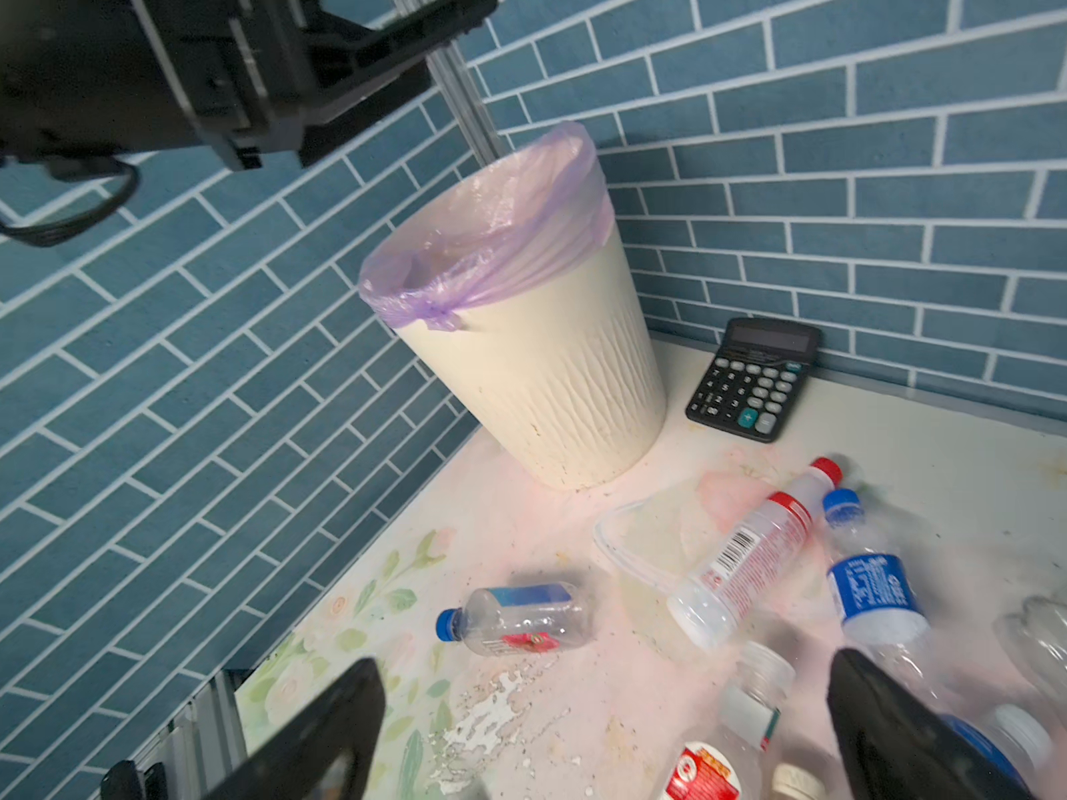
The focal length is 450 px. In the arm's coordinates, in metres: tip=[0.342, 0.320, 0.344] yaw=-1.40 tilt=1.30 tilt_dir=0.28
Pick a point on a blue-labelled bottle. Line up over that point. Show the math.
Blue-labelled bottle: at (880, 615)
Spot straight below the gripper: below the picture
Gap right in the picture: about 0.110 m
Gap up in the picture: about 0.108 m
Picture right, in the arm's axes = (cos(yaw), sin(yaw)) = (cos(-1.40), sin(-1.40)) = (0.170, -0.985)
Picture up, in the arm's axes = (-sin(yaw), cos(yaw)) = (0.985, 0.170)
Move = gap right * picture right + gap up * picture up = 0.110 * (0.170, -0.985) + 0.108 * (0.985, 0.170) = (0.125, -0.090) m
Target = tip + move = (0.342, 0.320) + (0.125, -0.090) = (0.467, 0.230) m
Distance to move = sqrt(0.125^2 + (-0.090)^2) = 0.154 m
Lined up to begin with (within 0.02 m)? 0.154 >= 0.02, so no
